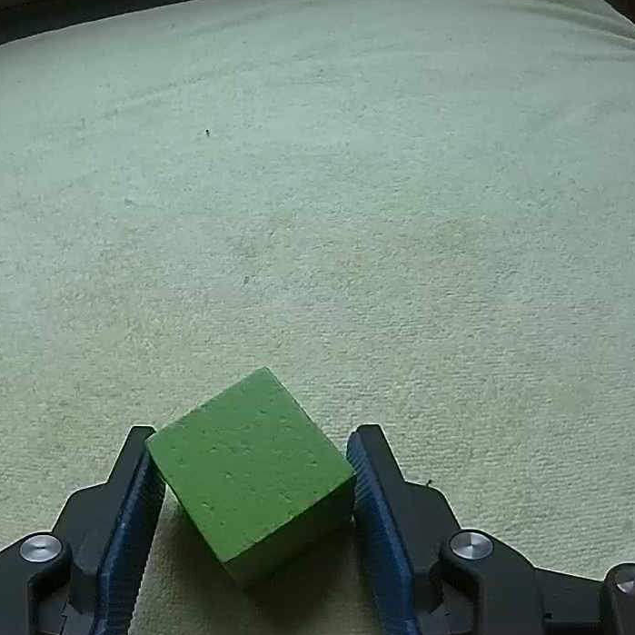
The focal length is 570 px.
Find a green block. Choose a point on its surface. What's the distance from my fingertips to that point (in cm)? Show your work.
Where the fingertips would meet: pixel (262, 455), depth ≈ 12.9 cm
Green block: pixel (257, 479), depth ≈ 10.8 cm
Forward = object depth − fingertip depth = 10.8 − 12.9 = -2.1 cm
Right of the fingertips ≈ -0.1 cm
Down from the fingertips ≈ -0.1 cm
Total distance = √(forward² + right² + down²) = √((-2.1)² + (-0.1)² + (-0.1)²) = 2.1 cm
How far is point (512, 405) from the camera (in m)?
0.15
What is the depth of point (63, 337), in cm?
19.1
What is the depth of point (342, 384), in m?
0.16
